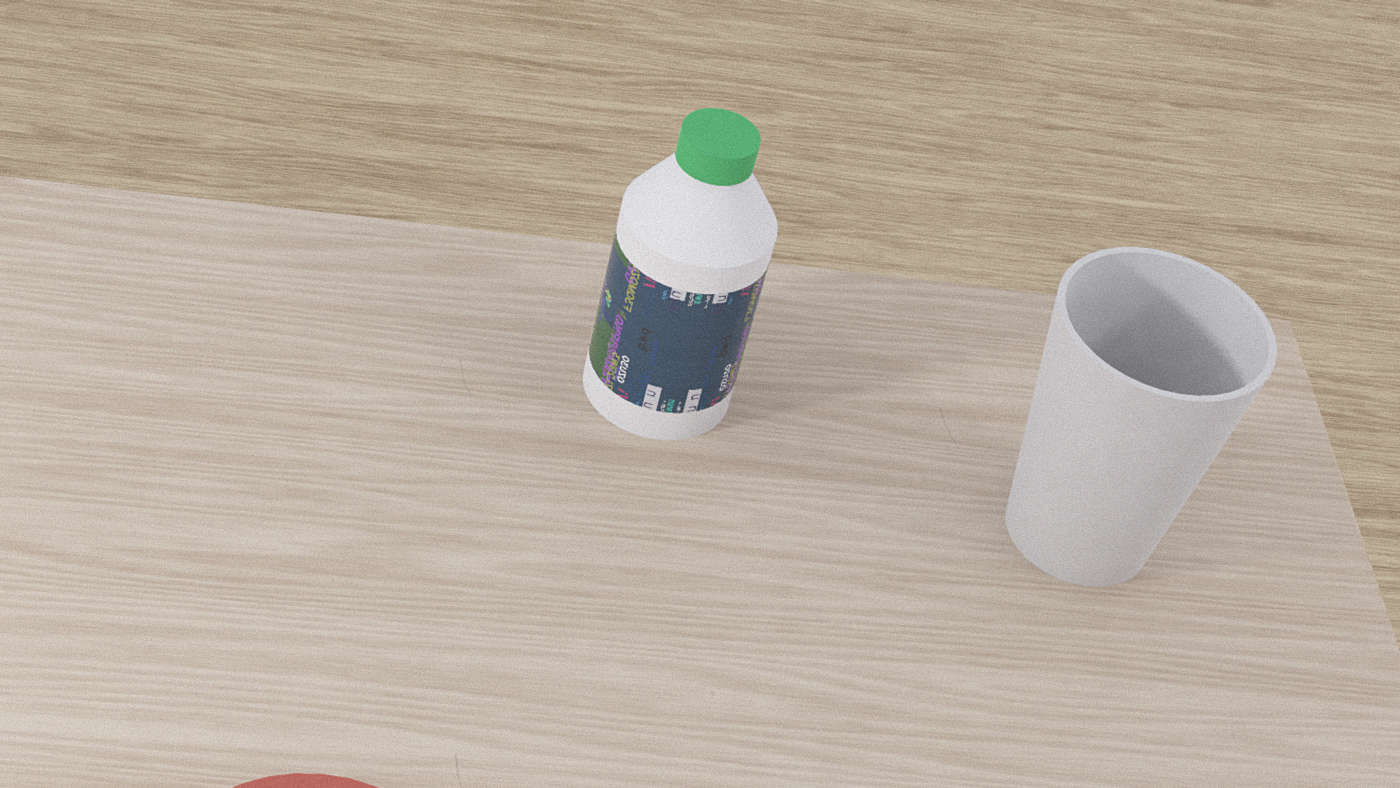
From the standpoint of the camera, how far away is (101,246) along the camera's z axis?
3.378 feet

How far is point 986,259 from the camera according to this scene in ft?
8.695

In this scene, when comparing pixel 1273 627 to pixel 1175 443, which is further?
pixel 1273 627

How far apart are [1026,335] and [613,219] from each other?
149.9cm

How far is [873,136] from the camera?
108.92 inches

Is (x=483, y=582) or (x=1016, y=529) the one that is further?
(x=1016, y=529)

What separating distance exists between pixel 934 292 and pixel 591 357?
0.178 metres

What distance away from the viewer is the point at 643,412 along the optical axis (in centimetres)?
100.4

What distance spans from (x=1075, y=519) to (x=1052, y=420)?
0.142ft

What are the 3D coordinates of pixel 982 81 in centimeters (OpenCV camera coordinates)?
(31.8, -35.2, 288.3)

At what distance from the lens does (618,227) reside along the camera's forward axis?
97.3 cm

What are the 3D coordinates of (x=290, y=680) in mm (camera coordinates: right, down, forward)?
(-142, 100, 889)

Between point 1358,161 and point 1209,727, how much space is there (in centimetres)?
207.2

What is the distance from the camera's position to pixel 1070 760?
3.062ft

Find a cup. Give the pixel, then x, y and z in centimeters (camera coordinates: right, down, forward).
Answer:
[1119, 428], at (15.3, 1.3, 93.2)

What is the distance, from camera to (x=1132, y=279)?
980 millimetres

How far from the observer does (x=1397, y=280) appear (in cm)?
276.5
